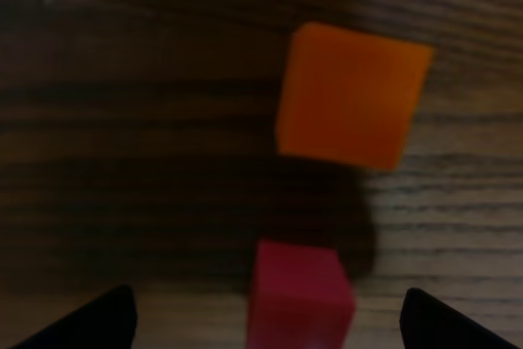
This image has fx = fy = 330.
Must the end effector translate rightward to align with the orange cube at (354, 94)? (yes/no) Yes.
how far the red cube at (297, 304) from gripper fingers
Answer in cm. About 1.8 cm.
